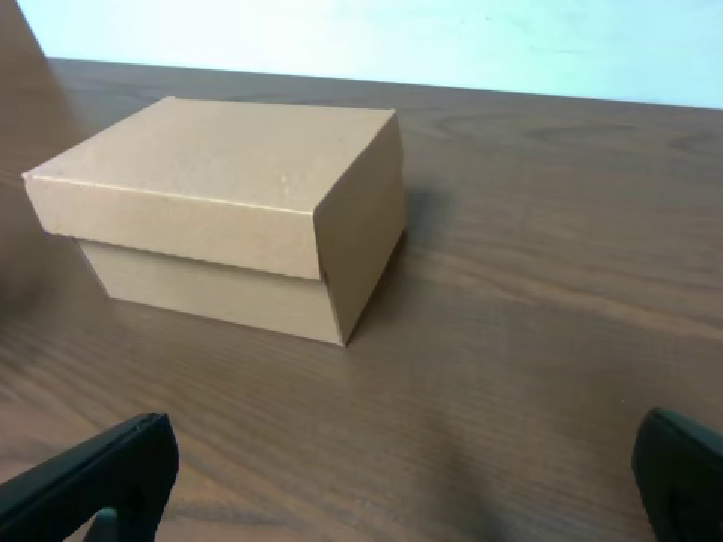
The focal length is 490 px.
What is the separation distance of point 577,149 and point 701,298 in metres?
0.210

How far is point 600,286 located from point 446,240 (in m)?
0.117

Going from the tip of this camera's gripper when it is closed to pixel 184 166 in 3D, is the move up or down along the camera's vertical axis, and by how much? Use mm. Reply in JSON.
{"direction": "up", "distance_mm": 95}

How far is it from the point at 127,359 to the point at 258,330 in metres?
0.086

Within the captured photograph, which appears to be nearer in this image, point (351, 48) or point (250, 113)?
point (250, 113)

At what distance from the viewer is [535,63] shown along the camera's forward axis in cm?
55.4

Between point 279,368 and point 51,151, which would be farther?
point 51,151

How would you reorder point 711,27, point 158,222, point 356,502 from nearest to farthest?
point 356,502 → point 158,222 → point 711,27

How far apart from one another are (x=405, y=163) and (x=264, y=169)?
22.6cm

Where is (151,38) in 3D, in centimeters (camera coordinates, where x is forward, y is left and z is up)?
(80.1, 33.4, 37.2)

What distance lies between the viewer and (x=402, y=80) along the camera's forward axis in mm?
644

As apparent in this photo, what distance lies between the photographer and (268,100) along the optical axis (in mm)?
644

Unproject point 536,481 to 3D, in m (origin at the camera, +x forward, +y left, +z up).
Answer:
(0.231, -0.085, -0.102)

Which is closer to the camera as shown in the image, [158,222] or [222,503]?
[222,503]

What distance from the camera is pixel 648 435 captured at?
8.6 cm

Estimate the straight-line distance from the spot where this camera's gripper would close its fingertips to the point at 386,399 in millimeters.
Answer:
187

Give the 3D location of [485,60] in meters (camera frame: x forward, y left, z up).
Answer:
(0.579, -0.151, 0.255)

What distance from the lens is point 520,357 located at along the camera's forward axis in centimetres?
28.6

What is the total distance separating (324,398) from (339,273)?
0.073 metres

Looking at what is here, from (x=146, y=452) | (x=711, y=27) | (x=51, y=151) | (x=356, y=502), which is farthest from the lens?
(x=51, y=151)

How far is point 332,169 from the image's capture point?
271mm

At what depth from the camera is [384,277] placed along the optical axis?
0.355 m

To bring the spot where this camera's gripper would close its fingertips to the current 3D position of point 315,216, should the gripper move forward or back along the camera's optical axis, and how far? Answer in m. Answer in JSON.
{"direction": "forward", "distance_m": 0.149}

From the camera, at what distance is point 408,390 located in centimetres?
28.0

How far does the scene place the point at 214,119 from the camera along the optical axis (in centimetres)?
34.6

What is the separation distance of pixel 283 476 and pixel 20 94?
808 mm

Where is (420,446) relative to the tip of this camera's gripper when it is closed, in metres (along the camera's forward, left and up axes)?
(0.159, -0.024, -0.057)
